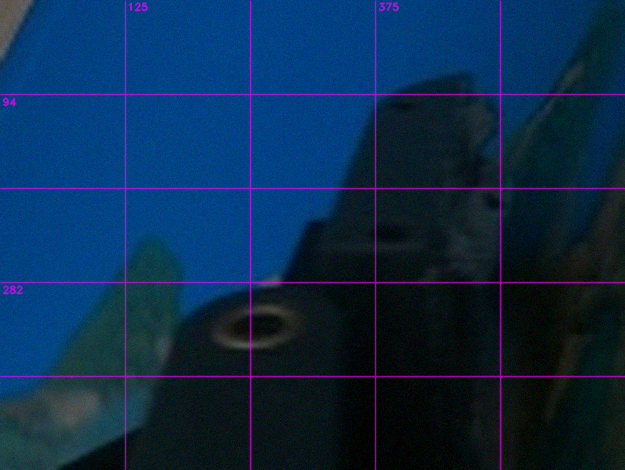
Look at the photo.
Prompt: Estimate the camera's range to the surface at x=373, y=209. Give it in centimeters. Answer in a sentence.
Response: Its depth is about 8.3 cm.

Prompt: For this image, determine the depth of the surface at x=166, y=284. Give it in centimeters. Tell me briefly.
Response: Around 14.5 cm.

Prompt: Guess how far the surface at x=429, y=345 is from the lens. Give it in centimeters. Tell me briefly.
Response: Maybe 7.8 cm.

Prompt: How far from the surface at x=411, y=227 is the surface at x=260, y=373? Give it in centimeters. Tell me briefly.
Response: About 1.7 cm apart.

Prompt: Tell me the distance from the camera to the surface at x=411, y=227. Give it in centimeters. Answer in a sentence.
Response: The camera is 7.9 cm from the surface at x=411, y=227.

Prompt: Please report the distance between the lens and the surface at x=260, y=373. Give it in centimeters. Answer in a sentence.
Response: The depth is 7.1 cm.

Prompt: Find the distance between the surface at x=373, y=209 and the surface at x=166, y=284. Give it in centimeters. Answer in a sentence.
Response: That's roughly 6.6 cm.

